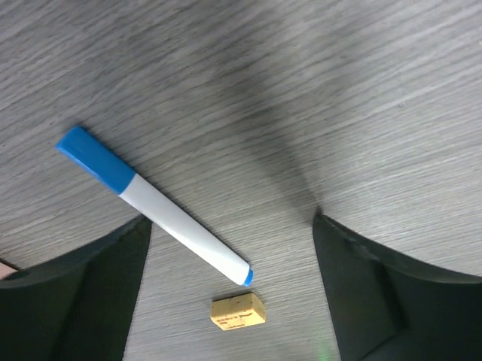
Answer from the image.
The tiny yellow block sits 19.1cm from the camera.
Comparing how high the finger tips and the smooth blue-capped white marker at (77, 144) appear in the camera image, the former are lower.
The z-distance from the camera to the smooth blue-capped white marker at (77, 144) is 11.4cm.
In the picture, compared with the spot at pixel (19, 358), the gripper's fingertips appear higher.
